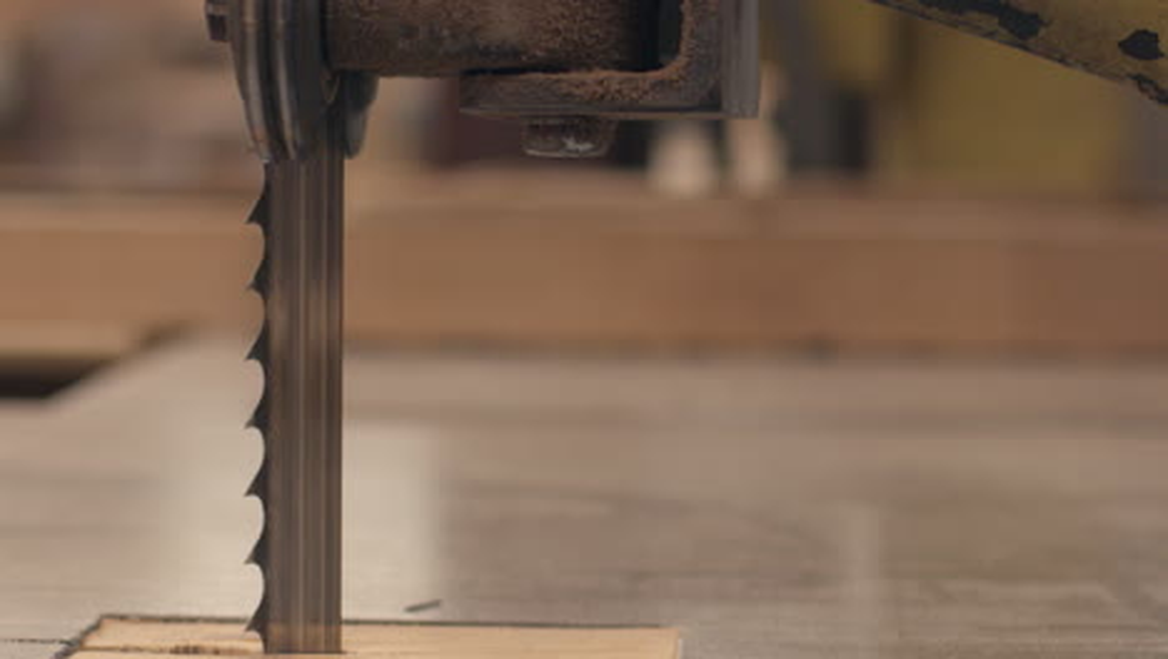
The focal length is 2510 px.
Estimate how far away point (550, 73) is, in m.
0.336
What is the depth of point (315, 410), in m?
0.361
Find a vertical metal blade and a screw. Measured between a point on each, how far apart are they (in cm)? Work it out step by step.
Vertical metal blade: pixel (300, 400), depth ≈ 36.0 cm
Screw: pixel (570, 136), depth ≈ 34.2 cm
Offset in the image plane ≈ 5.3 cm
Depth offset = 36.0 − 34.2 = 1.8 cm
Total distance = √(offset in the image plane² + depth offset²) = √(5.3² + 1.8²) = 5.6 cm
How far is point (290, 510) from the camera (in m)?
0.360
